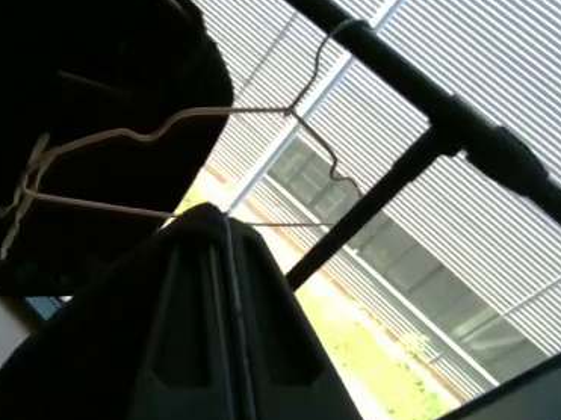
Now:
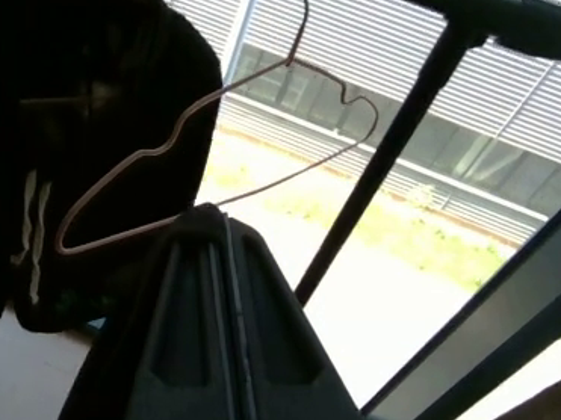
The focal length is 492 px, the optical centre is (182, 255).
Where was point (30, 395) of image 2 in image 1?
out of view
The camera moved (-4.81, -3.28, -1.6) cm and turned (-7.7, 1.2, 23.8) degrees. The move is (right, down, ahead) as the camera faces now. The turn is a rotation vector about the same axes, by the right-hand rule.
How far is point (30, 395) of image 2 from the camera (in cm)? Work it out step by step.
Same point in image 1: out of view, so can't triangulate
Estimated depth ≈ 123.7 cm
